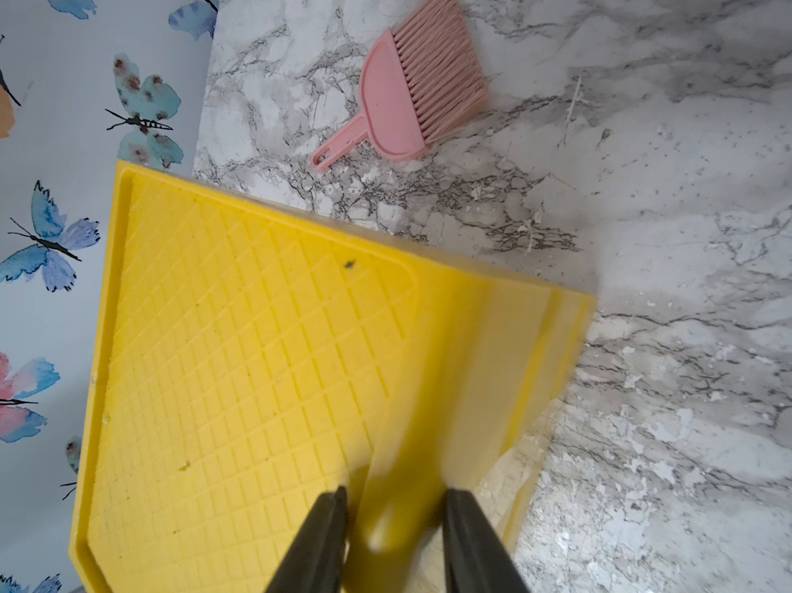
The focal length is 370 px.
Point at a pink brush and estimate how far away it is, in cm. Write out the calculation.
Pixel: (421, 78)
Edge pixels: (320, 171), (470, 38)
Size in pixels = √((470 - 320)² + (171 - 38)²) = 200 px
Physical size ≈ 18.3 cm
Depth = focal length · physical size / size in pixels = 370 · 18.3 / 200 = 33.9 cm
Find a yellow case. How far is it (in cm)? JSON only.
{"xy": [313, 353], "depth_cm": 10.1}
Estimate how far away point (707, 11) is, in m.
0.228
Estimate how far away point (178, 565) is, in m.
0.146
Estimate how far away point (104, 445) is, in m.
0.185
